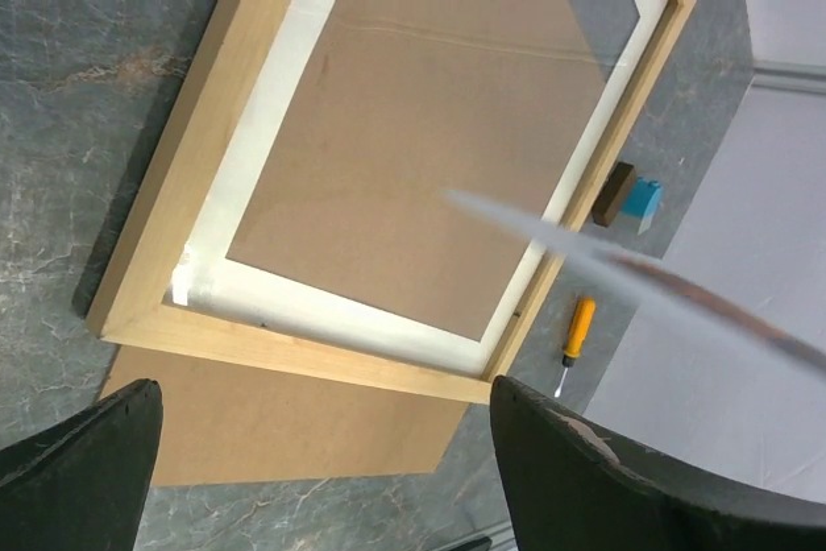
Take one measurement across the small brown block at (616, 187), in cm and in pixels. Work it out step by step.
Actual size ≈ 6.6 cm
Opposite edges: (597, 223), (630, 165)
Size in pixels = √((630 - 597)² + (223 - 165)²) = 67 px
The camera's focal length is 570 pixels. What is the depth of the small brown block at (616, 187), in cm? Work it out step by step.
Depth = focal length · actual size / size in pixels = 570 · 6.6 / 67 = 56.1 cm
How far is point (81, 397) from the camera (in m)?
0.26
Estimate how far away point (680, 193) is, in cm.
77.0
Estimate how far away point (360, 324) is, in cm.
37.5
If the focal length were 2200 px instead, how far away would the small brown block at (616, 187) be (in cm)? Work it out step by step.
Depth = focal length · actual size / size in pixels = 2200 · 6.6 / 67 = 216.7 cm
